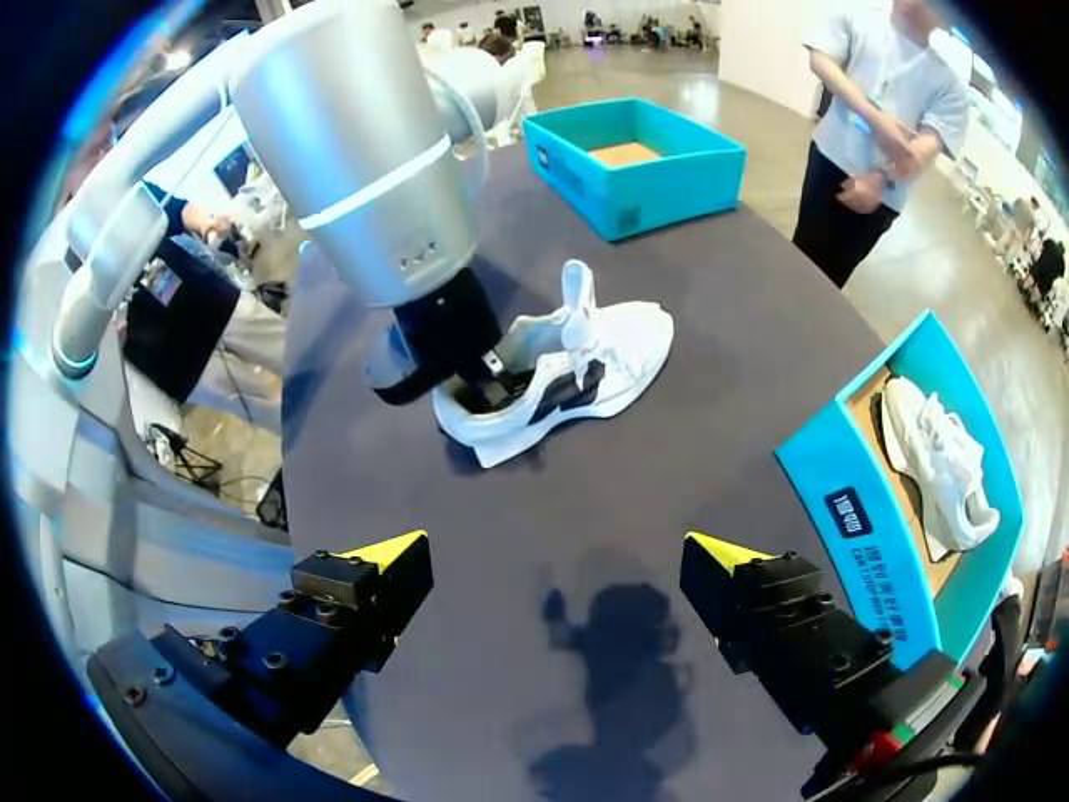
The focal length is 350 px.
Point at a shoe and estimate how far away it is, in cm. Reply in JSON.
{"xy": [585, 358], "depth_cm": 34.4}
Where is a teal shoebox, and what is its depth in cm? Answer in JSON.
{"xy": [689, 176], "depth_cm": 45.6}
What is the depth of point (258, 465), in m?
1.36
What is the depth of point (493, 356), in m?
0.28
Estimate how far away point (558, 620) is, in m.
0.32
